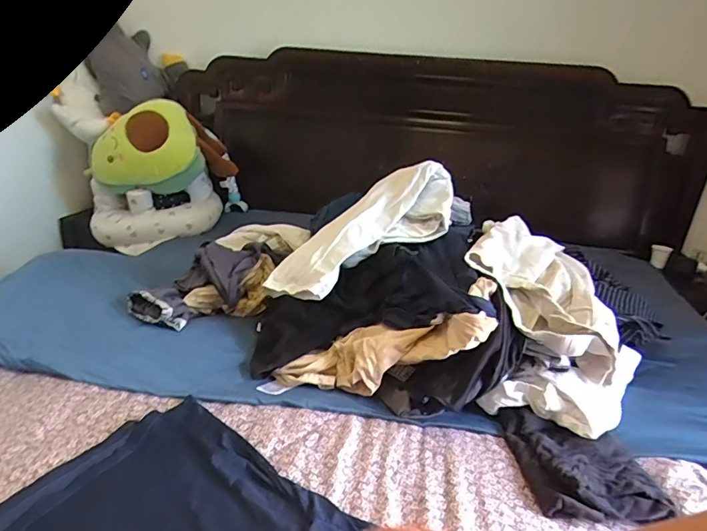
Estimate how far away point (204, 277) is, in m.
0.907
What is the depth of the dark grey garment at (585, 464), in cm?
66.1
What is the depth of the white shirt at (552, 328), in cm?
79.2
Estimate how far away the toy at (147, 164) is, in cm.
153.1
